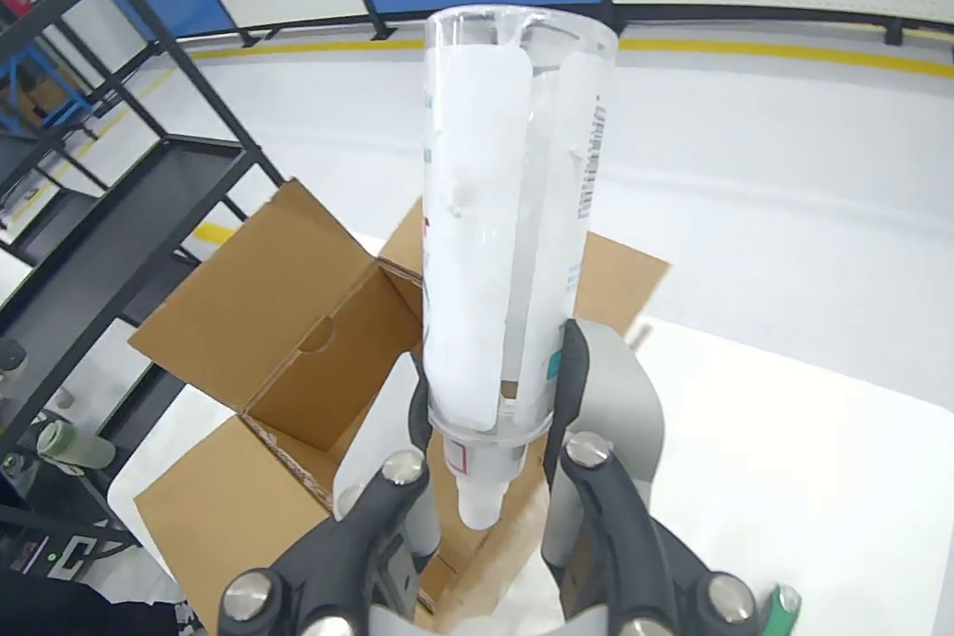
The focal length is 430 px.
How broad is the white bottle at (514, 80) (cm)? 3.7
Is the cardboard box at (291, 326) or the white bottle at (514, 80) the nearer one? white bottle
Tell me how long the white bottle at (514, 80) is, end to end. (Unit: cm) 11.3
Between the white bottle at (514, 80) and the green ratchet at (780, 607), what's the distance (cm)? 47.6
